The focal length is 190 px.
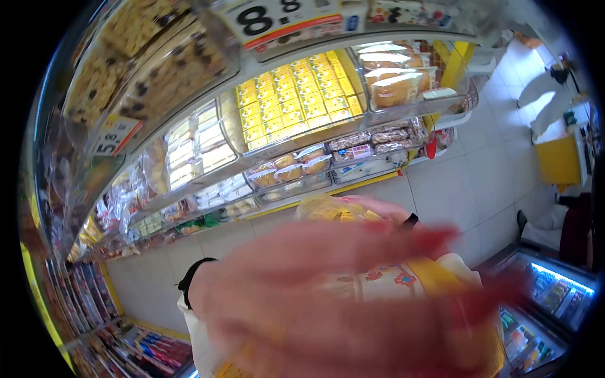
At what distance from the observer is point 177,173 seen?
0.365m

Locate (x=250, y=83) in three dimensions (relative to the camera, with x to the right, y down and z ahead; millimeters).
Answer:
(-134, -246, 350)

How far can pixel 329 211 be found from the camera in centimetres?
38.1

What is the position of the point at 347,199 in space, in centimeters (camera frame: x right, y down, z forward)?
(7.6, 0.4, 42.3)

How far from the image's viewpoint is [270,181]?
549 millimetres

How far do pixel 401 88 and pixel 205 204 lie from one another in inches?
25.28

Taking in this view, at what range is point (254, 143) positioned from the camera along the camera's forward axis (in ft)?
1.142

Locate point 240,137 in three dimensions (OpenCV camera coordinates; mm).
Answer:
(-143, -117, 348)

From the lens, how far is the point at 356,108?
313 mm

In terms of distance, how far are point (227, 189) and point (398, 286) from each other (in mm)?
545

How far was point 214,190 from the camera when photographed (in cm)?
58.8

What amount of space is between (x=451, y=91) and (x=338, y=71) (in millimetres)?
245

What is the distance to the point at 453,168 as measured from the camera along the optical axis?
118.8 centimetres

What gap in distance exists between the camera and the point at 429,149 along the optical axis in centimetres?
67.0

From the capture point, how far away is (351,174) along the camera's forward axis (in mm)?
791
